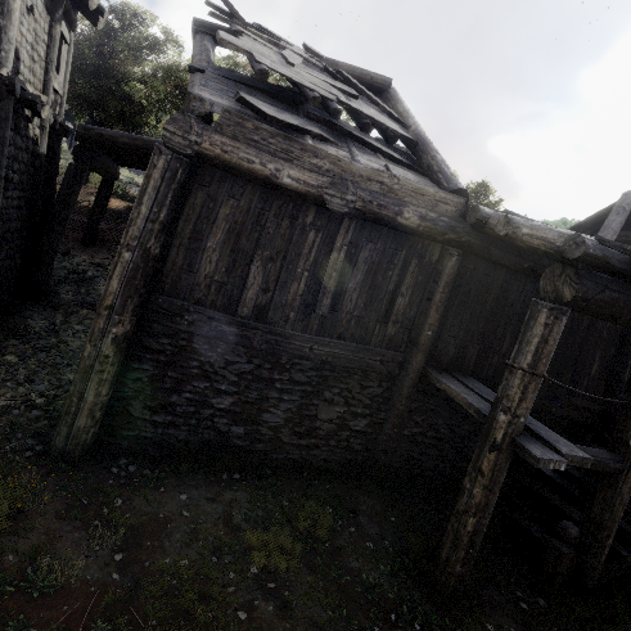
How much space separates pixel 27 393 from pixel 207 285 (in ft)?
12.0

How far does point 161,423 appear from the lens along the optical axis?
6291 millimetres

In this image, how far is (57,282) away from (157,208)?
701cm

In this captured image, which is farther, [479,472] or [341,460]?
[341,460]

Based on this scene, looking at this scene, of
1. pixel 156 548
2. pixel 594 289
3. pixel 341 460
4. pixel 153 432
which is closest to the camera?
pixel 156 548

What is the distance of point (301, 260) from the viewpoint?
6.52 meters

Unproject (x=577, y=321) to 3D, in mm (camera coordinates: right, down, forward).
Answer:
(5174, 102, 8627)

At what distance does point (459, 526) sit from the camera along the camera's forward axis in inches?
226

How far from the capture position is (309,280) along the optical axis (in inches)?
260

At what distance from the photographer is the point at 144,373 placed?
6043 millimetres

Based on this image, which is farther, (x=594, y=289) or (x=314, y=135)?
(x=314, y=135)

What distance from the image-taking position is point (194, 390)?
20.8 ft

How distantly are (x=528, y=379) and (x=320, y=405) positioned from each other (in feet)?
10.3

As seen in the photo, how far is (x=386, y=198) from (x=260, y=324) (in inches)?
114

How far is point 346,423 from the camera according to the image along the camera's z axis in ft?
24.1

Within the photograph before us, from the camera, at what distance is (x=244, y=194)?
6045 millimetres

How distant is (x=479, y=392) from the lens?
22.8ft

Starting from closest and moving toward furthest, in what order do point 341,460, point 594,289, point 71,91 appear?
point 594,289 → point 341,460 → point 71,91

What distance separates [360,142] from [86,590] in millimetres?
7495

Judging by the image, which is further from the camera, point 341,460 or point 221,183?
point 341,460

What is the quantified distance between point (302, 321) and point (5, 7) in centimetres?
697

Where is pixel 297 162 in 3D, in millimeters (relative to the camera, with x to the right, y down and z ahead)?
(-288, -2339, 6170)

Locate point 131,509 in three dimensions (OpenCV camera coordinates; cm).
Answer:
(-243, 254, 533)
